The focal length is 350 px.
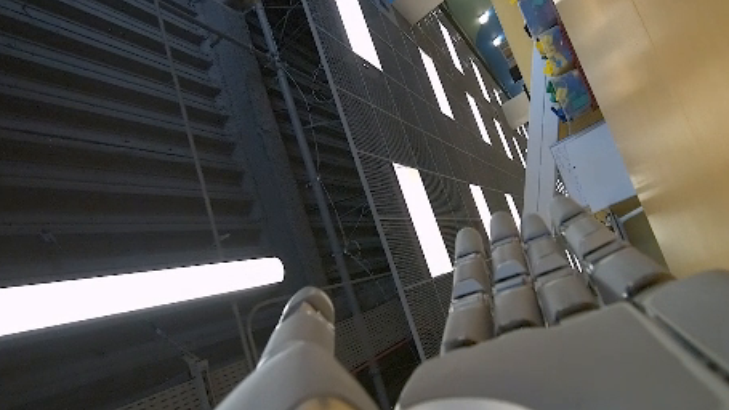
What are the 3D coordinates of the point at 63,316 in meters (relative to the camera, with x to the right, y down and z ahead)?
(-1.025, 0.364, 1.381)

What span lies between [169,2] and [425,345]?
3.975 m

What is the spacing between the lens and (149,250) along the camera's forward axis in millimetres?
2842

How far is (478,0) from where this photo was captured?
19.092ft

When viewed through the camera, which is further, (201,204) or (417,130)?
(417,130)

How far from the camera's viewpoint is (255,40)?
4.318 m

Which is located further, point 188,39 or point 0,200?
point 188,39

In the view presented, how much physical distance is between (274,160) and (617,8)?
11.156 ft

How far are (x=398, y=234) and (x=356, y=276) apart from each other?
57.9 cm

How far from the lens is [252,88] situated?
394.4cm

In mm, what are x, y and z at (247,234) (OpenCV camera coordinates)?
(-1078, 275, 3575)

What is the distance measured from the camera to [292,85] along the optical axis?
13.735 feet

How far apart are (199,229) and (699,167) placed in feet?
10.843

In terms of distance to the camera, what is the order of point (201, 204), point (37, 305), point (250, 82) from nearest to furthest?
point (37, 305) → point (201, 204) → point (250, 82)

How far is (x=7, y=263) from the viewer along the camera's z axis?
2249mm

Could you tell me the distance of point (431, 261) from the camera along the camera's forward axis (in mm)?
3702

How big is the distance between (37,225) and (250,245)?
1.431 meters

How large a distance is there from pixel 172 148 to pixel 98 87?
57.4 centimetres

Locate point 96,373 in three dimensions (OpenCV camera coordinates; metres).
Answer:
(-1.461, 0.875, 2.160)

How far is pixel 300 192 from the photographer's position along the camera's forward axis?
380.5 centimetres

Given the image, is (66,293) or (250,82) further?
(250,82)

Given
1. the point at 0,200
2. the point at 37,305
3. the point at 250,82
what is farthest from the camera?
the point at 250,82

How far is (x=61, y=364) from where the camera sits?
2080mm
